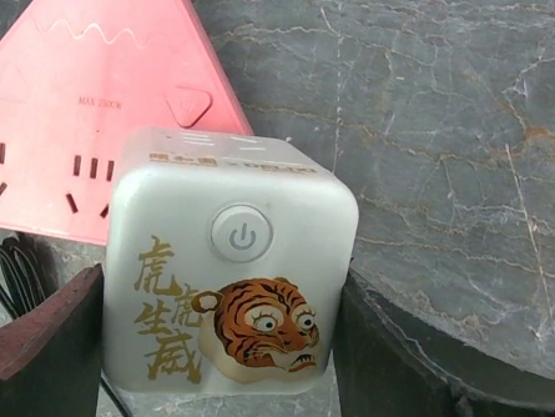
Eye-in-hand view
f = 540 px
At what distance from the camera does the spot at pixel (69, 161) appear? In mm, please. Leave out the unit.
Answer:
191
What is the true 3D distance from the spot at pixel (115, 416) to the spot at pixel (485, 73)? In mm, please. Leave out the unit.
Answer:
213
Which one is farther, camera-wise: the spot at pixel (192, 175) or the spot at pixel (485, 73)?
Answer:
spot at pixel (485, 73)
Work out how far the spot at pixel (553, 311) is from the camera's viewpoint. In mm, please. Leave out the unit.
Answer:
233
